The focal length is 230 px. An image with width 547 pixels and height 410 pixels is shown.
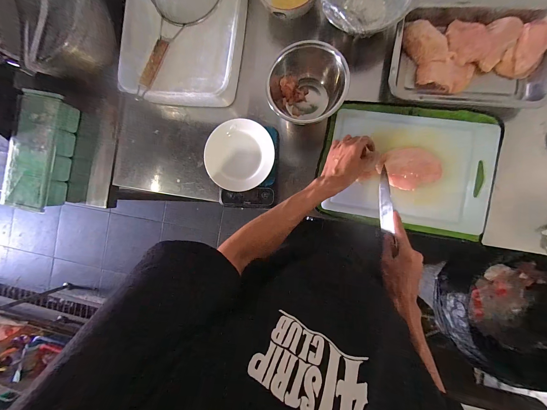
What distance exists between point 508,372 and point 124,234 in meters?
2.184

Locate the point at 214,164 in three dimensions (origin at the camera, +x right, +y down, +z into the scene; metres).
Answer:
(-0.142, -0.098, 0.561)

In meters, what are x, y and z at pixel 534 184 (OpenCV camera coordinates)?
(0.583, -0.046, 0.520)

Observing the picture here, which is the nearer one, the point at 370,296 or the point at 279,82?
the point at 370,296

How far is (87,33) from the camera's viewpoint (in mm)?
551

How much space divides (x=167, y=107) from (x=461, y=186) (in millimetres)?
768

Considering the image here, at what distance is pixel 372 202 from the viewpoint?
0.531 m

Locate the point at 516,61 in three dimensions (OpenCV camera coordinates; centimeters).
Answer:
(51.7, -30.6, 49.7)

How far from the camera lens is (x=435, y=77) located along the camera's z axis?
51.4 centimetres

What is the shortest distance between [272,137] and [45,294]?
206.1 cm

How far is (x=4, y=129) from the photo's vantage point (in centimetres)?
61.0

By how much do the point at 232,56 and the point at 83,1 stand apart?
0.359 m

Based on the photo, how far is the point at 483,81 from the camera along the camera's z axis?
53.7 cm

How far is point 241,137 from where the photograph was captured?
1.826ft

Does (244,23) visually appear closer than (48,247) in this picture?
Yes

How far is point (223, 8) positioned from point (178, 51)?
0.462 ft

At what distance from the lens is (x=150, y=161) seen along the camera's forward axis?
698 mm

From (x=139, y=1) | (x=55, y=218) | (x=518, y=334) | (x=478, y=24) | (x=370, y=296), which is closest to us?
(x=370, y=296)

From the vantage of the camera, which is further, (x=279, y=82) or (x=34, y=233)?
(x=34, y=233)

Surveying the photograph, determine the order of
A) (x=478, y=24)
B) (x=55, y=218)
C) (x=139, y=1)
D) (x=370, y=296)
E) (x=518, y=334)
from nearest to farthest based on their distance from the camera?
(x=370, y=296), (x=478, y=24), (x=139, y=1), (x=518, y=334), (x=55, y=218)

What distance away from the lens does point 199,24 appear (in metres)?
0.530

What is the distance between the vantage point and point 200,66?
21.06 inches

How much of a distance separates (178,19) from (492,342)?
139.3 centimetres
